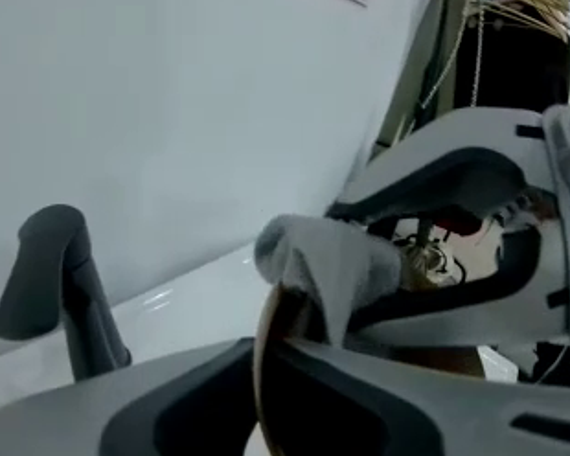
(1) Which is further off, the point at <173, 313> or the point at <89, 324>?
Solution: point at <173, 313>
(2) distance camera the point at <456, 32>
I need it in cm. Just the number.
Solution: 38.5
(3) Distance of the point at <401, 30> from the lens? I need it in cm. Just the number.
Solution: 42.2
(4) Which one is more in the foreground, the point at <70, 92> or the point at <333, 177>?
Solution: point at <70, 92>
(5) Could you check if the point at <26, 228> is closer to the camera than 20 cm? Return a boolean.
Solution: true
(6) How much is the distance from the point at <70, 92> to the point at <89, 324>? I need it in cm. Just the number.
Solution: 18.6
